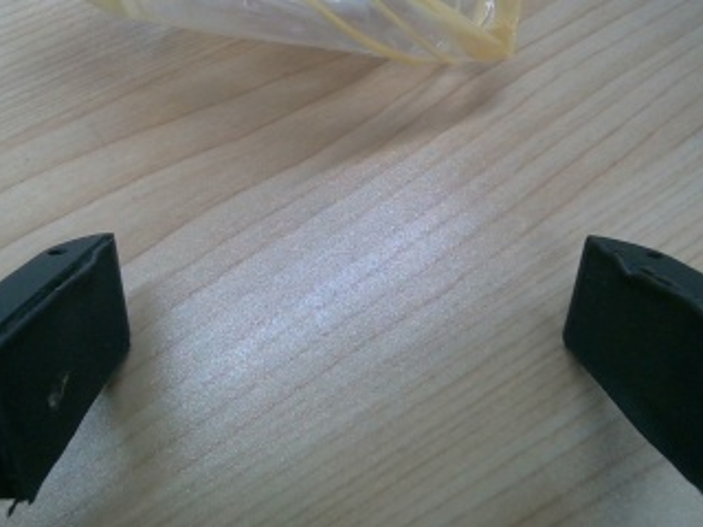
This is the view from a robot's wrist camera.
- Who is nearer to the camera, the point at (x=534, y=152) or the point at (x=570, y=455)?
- Should be the point at (x=570, y=455).
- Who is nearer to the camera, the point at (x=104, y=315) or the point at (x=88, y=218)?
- Should be the point at (x=104, y=315).
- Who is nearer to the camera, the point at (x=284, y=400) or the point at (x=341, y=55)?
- Should be the point at (x=284, y=400).
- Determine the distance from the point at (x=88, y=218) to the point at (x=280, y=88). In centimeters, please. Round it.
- I get 6 cm.
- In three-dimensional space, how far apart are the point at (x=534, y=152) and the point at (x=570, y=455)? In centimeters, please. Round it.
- That's roughly 7 cm.
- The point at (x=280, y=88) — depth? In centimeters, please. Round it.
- Close to 12 cm.
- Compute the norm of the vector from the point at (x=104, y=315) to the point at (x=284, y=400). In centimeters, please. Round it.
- Somewhere around 4 cm.
